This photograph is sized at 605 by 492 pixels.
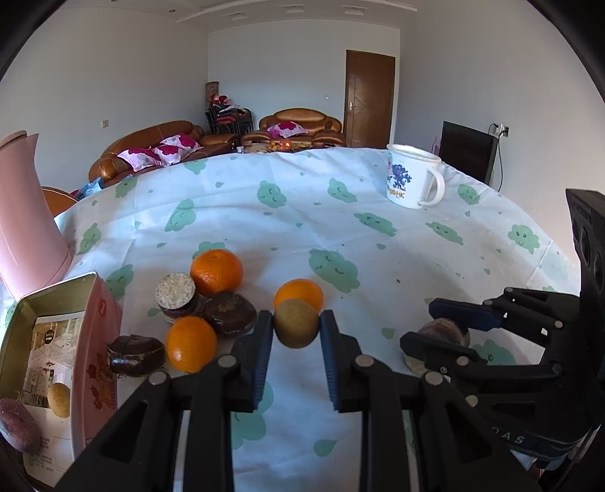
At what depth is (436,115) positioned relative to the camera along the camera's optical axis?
2.094m

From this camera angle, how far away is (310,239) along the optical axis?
268 mm

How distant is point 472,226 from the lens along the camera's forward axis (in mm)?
309

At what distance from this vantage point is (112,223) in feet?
0.924

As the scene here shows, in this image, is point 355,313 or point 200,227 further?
point 200,227

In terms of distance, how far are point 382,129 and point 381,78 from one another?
1000mm

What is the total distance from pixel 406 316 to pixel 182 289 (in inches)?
7.28

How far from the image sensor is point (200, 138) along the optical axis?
2.978 metres

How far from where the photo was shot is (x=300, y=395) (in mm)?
130

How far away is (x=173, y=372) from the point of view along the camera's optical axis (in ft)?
0.443

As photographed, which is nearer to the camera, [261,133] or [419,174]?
[419,174]

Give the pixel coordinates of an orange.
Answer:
[301,292]

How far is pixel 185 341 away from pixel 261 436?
76 millimetres

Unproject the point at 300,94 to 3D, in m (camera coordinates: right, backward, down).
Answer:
(0.075, -3.332, -2.898)

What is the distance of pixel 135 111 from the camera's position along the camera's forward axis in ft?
6.477

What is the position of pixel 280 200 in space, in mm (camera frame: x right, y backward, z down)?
(-24, -358, -92)

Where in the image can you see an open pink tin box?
[57, 363]

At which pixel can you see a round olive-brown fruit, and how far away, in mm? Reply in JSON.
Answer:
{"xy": [296, 323], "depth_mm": 111}

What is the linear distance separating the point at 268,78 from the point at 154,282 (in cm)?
442.4

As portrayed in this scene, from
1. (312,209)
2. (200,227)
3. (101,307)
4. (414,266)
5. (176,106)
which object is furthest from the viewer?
(176,106)
